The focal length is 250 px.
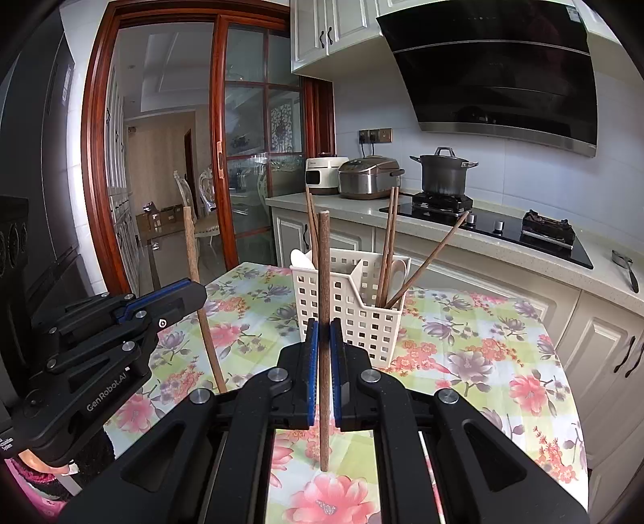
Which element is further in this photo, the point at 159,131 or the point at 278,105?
the point at 159,131

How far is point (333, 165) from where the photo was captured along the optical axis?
4.326 feet

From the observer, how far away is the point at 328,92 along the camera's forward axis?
1.49 m

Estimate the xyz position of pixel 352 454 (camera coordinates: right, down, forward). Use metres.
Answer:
(0.032, 0.208, 0.216)

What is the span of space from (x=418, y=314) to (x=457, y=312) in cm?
8.7

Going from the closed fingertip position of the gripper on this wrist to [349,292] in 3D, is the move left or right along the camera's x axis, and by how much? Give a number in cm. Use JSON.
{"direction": "right", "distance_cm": 3.0}

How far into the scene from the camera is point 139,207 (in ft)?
14.28

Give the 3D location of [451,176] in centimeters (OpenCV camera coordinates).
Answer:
(48.7, -34.2, 81.5)

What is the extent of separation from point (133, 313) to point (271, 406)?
103 mm

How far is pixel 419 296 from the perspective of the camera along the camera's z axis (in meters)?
0.52

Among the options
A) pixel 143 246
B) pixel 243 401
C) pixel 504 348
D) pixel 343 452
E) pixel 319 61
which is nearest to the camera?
pixel 243 401

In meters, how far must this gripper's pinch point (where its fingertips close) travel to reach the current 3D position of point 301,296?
0.21

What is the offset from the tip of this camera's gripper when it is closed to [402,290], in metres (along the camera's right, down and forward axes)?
(0.105, -0.005, 0.192)

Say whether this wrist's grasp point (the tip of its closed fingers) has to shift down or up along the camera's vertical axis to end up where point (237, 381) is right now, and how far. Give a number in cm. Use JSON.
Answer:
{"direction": "down", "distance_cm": 13.1}

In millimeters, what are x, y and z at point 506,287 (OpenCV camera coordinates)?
(526, 61, 573)

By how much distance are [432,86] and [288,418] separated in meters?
1.25

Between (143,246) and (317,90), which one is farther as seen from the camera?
(143,246)

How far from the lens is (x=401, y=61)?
801mm

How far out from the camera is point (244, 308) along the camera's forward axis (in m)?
0.50

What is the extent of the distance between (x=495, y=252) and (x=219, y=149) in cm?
141.1

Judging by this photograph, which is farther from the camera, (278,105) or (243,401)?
(278,105)

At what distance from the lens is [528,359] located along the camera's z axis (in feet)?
0.97

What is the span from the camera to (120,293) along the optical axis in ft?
3.43

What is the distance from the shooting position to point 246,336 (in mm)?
417

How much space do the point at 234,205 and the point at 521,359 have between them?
1.57m

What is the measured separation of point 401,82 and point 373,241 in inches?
40.12

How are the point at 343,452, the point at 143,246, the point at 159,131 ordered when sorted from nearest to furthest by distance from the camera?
the point at 343,452 < the point at 143,246 < the point at 159,131
